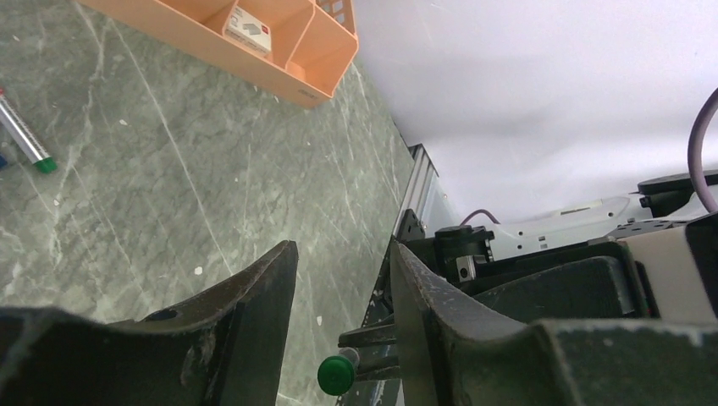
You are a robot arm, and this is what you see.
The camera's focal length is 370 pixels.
What is the Euclidean distance from the gripper fingertips to the green cap located at (335, 375)? ~0.06m
